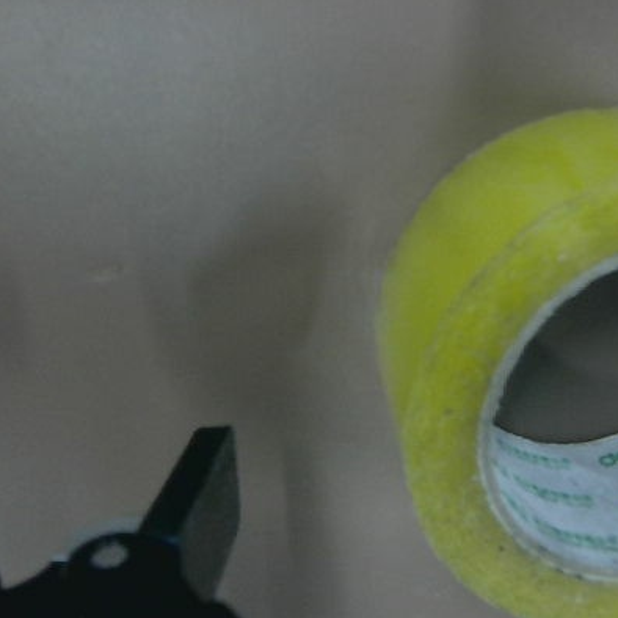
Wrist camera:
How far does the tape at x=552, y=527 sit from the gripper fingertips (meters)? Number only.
0.031
